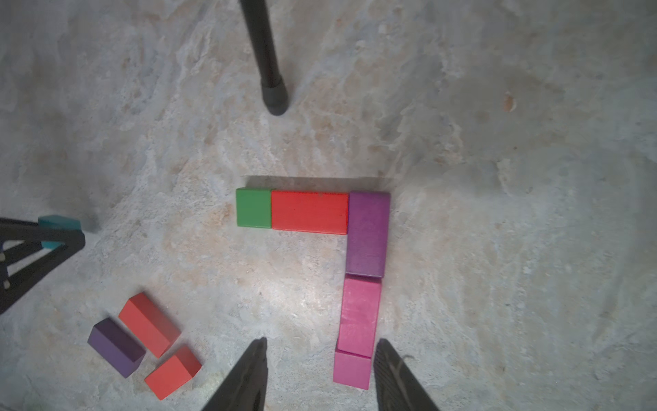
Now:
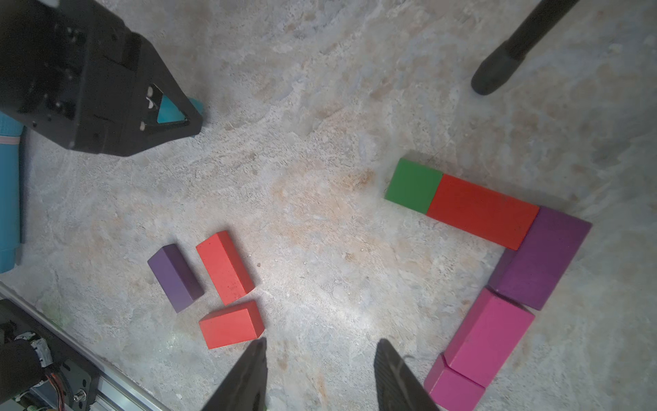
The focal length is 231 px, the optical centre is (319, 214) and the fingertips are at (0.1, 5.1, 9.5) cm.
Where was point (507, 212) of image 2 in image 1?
[327, 205]
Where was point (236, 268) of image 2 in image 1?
[156, 323]
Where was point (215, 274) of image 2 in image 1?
[140, 334]
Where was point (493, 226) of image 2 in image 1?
[322, 221]
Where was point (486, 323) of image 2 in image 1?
[349, 303]
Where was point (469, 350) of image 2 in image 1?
[348, 329]
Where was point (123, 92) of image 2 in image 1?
out of view
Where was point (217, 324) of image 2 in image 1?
[159, 377]
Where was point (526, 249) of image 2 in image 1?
[353, 231]
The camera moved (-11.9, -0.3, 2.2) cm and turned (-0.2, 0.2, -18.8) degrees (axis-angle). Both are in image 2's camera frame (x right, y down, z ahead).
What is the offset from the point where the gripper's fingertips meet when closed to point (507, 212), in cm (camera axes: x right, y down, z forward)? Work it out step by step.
In image 1: (327, 205)
Lens distortion: small
Corrected for the turn = (327, 205) rotated by (0.2, -0.2, 18.8) degrees = (329, 207)
Disparity in x = 329 − 507 = -178 px
Pixels from centre = 329 − 319 = 10 px
Depth = (focal length × move right − pixels from centre × move ahead) / disparity = (231 × (-11.9) − 10 × 2.2) / (-178) = (-2748.9 − 22) / (-178) = -2770.9 / (-178) = 15.6 cm
Right of the camera = (x − centre x) × depth / focal length = (507 − 319) × 15.6 / 231 = 12.7 cm
Down from the camera = (y − centre y) × depth / focal length = (212 − 214) × 15.6 / 231 = -0.1 cm
From the fingertips = (right, down, depth) − fingertips = (12.7, -0.1, 15.6) − (0.1, 5.1, 9.5) = (12.6, -5.2, 6.1) cm
Would closing now pinch that exact spot? no
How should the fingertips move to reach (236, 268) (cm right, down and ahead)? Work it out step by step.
In image 1: (156, 323)
Lens distortion: small
Corrected for the turn = (156, 323) rotated by (0.2, -0.2, 18.8) degrees = (129, 264)
Disparity in x = 129 − 236 = -107 px
Pixels from centre = 129 − 319 = -190 px
Depth = (focal length × move right − pixels from centre × move ahead) / disparity = (231 × (-11.9) − (-190) × 2.2) / (-107) = (-2748.9 − (-418)) / (-107) = -2330.9 / (-107) = 21.8 cm
Right of the camera ≈ -7.9 cm
Down from the camera ≈ 4.7 cm
From the fingertips = (right, down, depth) − fingertips = (-7.9, 4.7, 21.8) − (0.1, 5.1, 9.5) = (-8.0, -0.4, 12.3) cm
Would closing now pinch that exact spot? no
